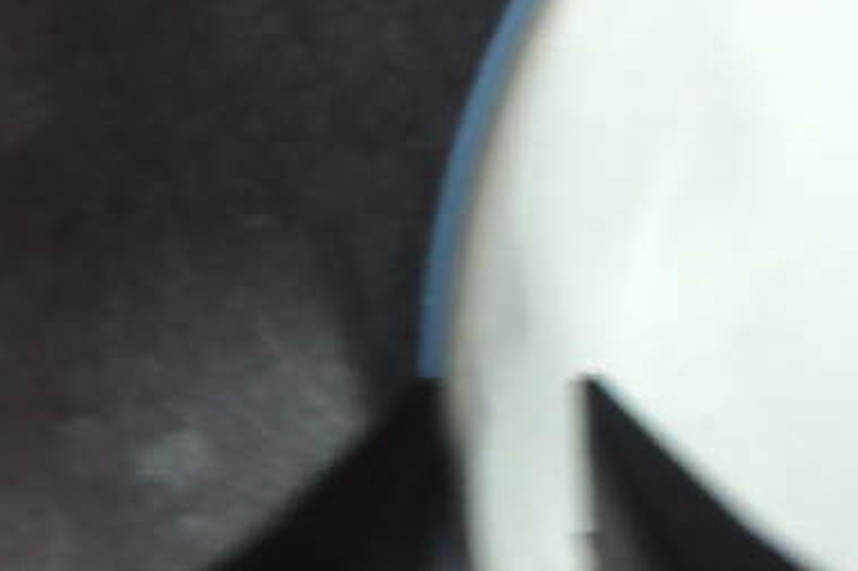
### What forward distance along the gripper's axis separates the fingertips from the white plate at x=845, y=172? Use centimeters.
5.4 centimeters.

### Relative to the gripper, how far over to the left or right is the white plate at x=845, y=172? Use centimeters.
Right by 5.4 centimeters.

